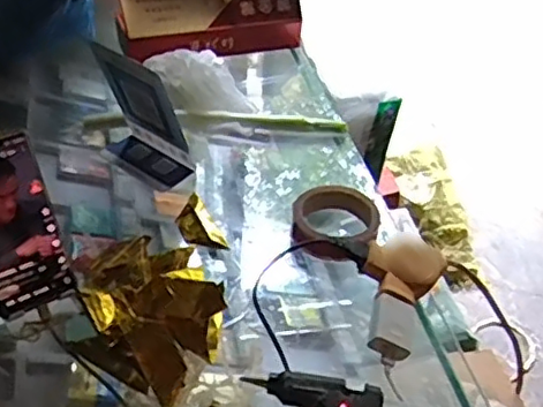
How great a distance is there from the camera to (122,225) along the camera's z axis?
91.2 centimetres

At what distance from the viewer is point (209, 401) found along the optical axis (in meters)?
0.621

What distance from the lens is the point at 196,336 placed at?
2.139ft

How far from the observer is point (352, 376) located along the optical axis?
35.06 inches

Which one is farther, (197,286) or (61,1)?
(61,1)

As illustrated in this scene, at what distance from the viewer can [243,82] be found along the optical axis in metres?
1.407

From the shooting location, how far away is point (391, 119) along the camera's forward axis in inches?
41.05

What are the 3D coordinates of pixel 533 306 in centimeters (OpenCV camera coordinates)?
(66.0, 25.9, 176.1)

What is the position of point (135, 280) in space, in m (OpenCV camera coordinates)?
(-0.134, 0.076, 0.688)

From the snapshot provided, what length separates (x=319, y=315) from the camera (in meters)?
0.940

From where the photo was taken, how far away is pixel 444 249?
5.895 feet

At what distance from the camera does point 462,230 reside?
177.7 cm

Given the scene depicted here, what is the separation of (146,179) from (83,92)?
0.325m

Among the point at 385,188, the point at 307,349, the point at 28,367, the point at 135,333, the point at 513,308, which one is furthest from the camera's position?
the point at 513,308

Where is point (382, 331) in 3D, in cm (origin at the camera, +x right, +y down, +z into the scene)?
(10.3, 11.9, 65.3)

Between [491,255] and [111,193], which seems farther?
[491,255]

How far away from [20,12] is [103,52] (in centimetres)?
24.1

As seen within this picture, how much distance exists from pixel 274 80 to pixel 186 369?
0.713 m

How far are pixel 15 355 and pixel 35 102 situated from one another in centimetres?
47.0

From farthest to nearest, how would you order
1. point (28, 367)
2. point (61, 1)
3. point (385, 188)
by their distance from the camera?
1. point (385, 188)
2. point (61, 1)
3. point (28, 367)

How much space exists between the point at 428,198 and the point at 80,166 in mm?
1018

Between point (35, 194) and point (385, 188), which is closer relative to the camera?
point (35, 194)

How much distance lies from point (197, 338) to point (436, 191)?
1228 millimetres
